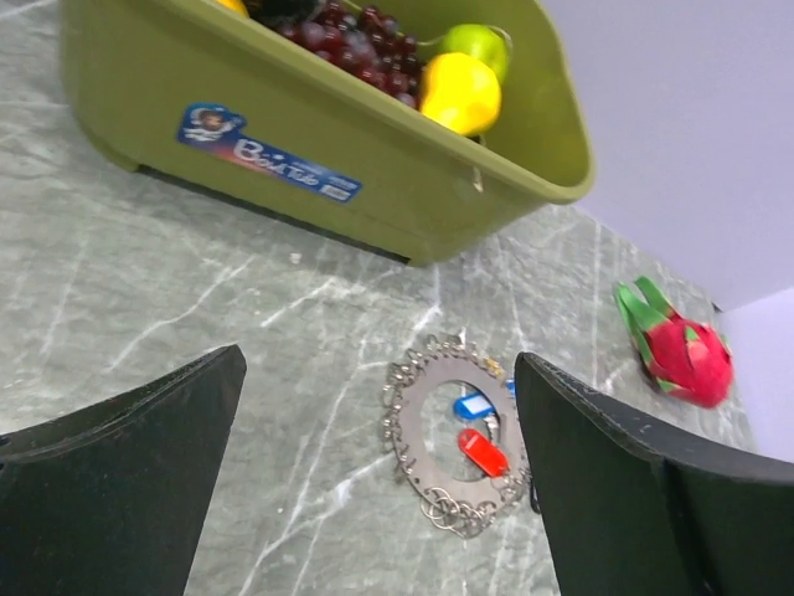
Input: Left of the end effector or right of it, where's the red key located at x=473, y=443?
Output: Right.
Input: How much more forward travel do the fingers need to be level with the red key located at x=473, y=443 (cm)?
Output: That'd be 9.1 cm.
